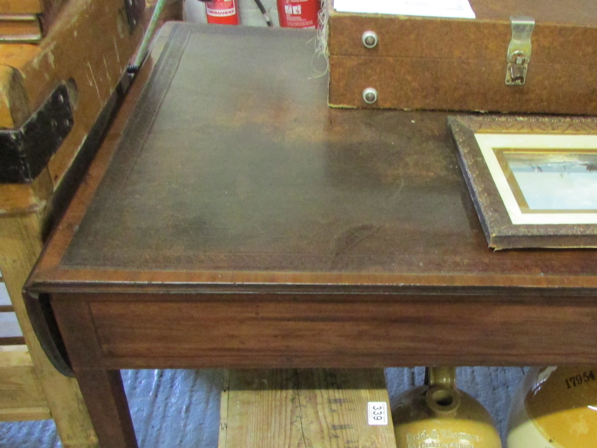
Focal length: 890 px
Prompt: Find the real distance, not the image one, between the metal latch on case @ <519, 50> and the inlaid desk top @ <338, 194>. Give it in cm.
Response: 29.3

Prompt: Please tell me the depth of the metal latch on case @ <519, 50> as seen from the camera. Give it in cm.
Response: 103.5

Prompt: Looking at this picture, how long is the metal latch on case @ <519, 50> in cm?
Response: 8.1

